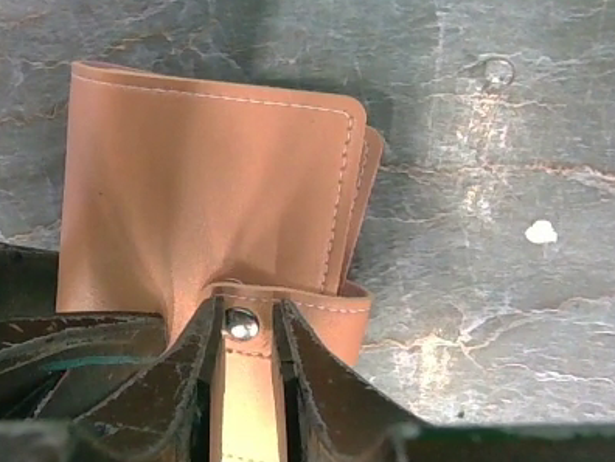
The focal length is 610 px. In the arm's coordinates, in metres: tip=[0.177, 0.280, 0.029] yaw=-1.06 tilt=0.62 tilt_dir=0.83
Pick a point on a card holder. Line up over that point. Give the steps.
Card holder: at (208, 187)
Where the gripper would land: (248, 315)
Offset right in the picture ≈ -0.009 m
Offset up in the picture ≈ 0.031 m
Picture right, in the arm's axes = (cos(yaw), sin(yaw)) = (cos(-1.06), sin(-1.06)) = (0.489, -0.872)
Picture up, in the arm's axes = (-sin(yaw), cos(yaw)) = (0.872, 0.489)
Move = offset right * picture right + offset up * picture up = -0.009 * (0.489, -0.872) + 0.031 * (0.872, 0.489) = (0.023, 0.023) m
Goal = tip + move = (0.177, 0.280) + (0.023, 0.023) = (0.200, 0.303) m
Distance to move = sqrt(0.023^2 + 0.023^2) = 0.033 m
Already lined up (within 0.02 m)? 0.033 >= 0.02, so no
